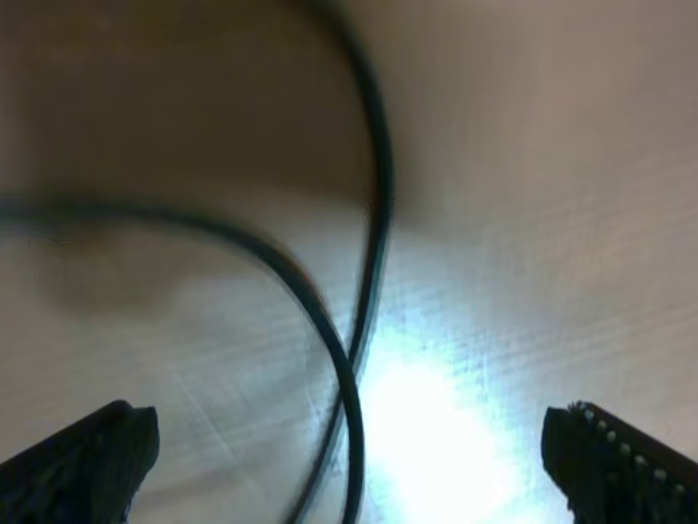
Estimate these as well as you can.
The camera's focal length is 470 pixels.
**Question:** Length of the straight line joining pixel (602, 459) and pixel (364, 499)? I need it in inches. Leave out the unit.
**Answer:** 4.2

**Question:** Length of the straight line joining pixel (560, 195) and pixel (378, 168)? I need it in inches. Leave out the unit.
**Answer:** 2.4

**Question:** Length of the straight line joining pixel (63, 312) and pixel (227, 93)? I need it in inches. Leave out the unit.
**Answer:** 3.1

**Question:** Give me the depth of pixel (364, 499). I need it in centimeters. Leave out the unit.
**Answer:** 16.6

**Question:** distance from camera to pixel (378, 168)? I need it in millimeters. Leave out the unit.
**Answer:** 142

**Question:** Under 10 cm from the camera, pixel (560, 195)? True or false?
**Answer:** false

